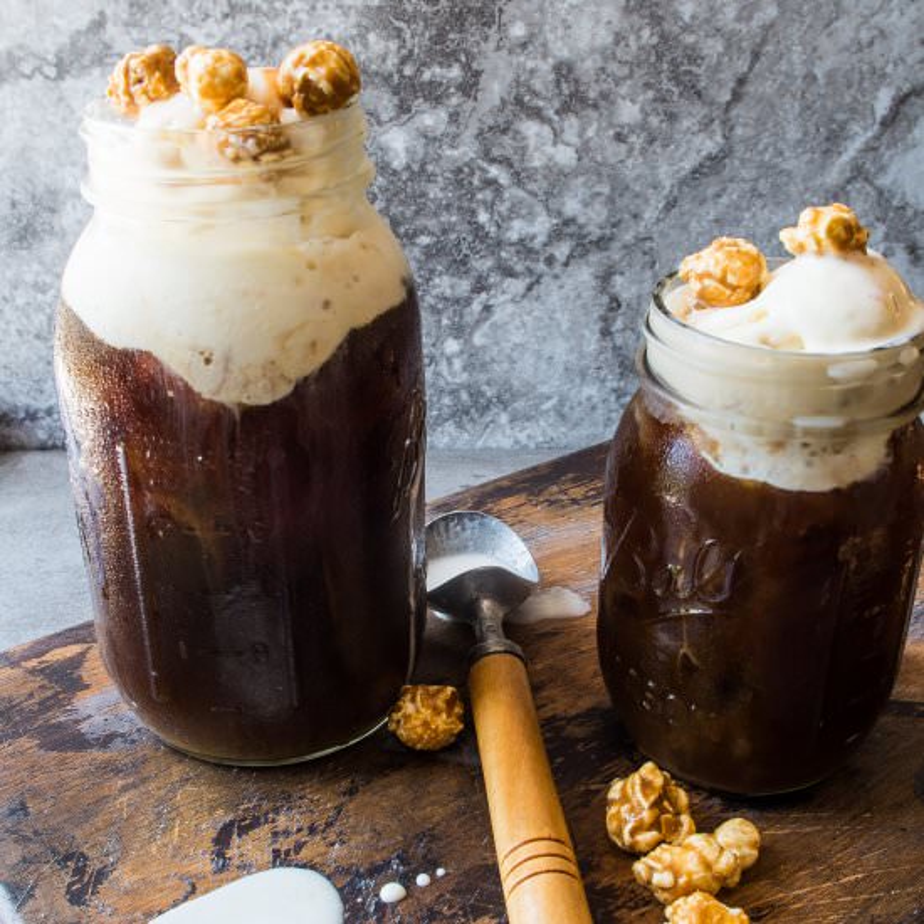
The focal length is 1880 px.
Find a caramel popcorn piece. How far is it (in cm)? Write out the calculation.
Location: (687, 867)
Endpoints: (635, 874), (740, 862)
Size in the image = √((740 − 635)² + (874 − 862)²) = 106 px
Real size ≈ 2.6 cm
Distance from the camera = focal length × real size / size in the image = 1880 × 2.6 / 106 = 46.1 cm
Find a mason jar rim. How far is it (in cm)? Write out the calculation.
Location: (209, 173)
Endpoints: (88, 170), (370, 163)
Size in the image = √((370 − 88)² + (170 − 163)²) = 282 px
Real size ≈ 6.8 cm
Distance from the camera = focal length × real size / size in the image = 1880 × 6.8 / 282 = 45.3 cm
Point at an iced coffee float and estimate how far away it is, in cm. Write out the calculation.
Location: (242, 404)
Endpoints: (217, 51), (267, 761)
Size in the image = √((267 − 217)² + (761 − 51)²) = 712 px
Real size ≈ 17.9 cm
Distance from the camera = focal length × real size / size in the image = 1880 × 17.9 / 712 = 47.3 cm
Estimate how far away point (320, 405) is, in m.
0.467
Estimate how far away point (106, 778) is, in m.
0.516
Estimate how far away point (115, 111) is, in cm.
46.8
